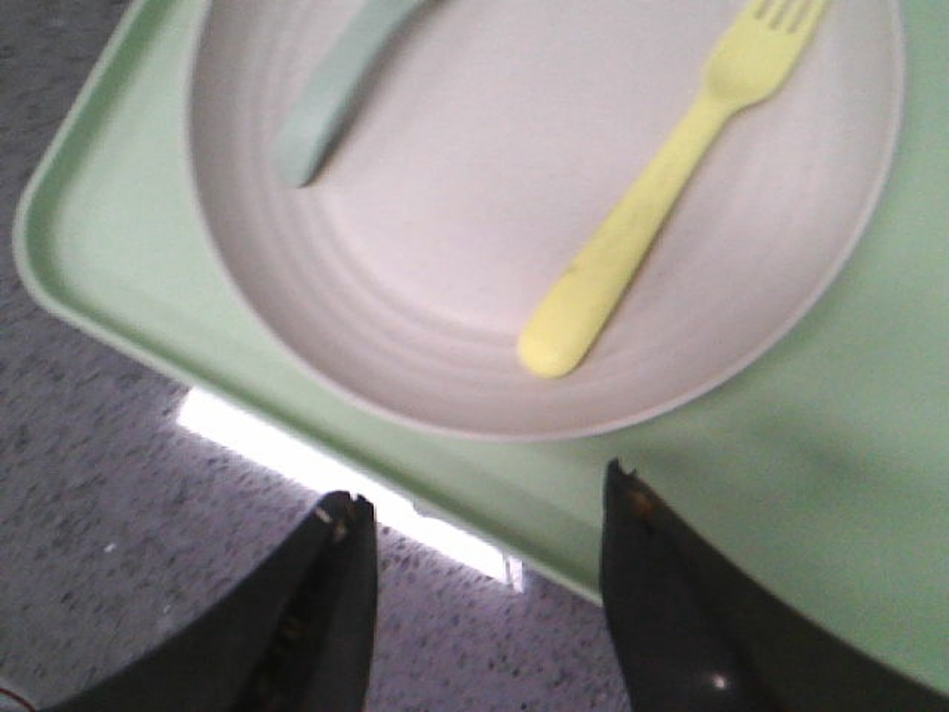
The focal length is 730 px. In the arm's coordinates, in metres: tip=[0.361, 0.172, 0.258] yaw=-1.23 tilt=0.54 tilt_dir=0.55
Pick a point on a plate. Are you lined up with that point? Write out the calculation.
Plate: at (509, 119)
Spot straight below the gripper: (535, 497)
Gap right in the picture: about -0.004 m
Gap up in the picture: about 0.132 m
Picture right, in the arm's axes = (cos(yaw), sin(yaw)) = (cos(-1.23), sin(-1.23)) = (0.334, -0.942)
Picture up, in the arm's axes = (-sin(yaw), cos(yaw)) = (0.942, 0.334)
Move = gap right * picture right + gap up * picture up = -0.004 * (0.334, -0.942) + 0.132 * (0.942, 0.334) = (0.123, 0.048) m
Goal = tip + move = (0.361, 0.172) + (0.123, 0.048) = (0.484, 0.220) m
Distance to move = sqrt(0.123^2 + 0.048^2) = 0.132 m
Lined up (within 0.02 m)? 0.132 >= 0.02, so no
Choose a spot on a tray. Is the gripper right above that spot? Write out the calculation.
Tray: at (808, 466)
Spot straight below the gripper: (535, 497)
Gap right in the picture: about 0.089 m
Gap up in the picture: about 0.010 m
Picture right, in the arm's axes = (cos(yaw), sin(yaw)) = (cos(-1.23), sin(-1.23)) = (0.334, -0.942)
Picture up, in the arm's axes = (-sin(yaw), cos(yaw)) = (0.942, 0.334)
Move = gap right * picture right + gap up * picture up = 0.089 * (0.334, -0.942) + 0.010 * (0.942, 0.334) = (0.039, -0.080) m
Goal = tip + move = (0.361, 0.172) + (0.039, -0.080) = (0.400, 0.092) m
Distance to move = sqrt(0.039^2 + (-0.080)^2) = 0.089 m
Lined up (within 0.02 m)? 0.089 >= 0.02, so no
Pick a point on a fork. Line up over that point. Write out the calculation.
Fork: at (752, 60)
Spot straight below the gripper: (535, 497)
Gap right in the picture: about 0.078 m
Gap up in the picture: about 0.145 m
Picture right, in the arm's axes = (cos(yaw), sin(yaw)) = (cos(-1.23), sin(-1.23)) = (0.334, -0.942)
Picture up, in the arm's axes = (-sin(yaw), cos(yaw)) = (0.942, 0.334)
Move = gap right * picture right + gap up * picture up = 0.078 * (0.334, -0.942) + 0.145 * (0.942, 0.334) = (0.163, -0.025) m
Goal = tip + move = (0.361, 0.172) + (0.163, -0.025) = (0.524, 0.147) m
Distance to move = sqrt(0.163^2 + (-0.025)^2) = 0.165 m
Lined up to begin with (within 0.02 m)? 0.165 >= 0.02, so no
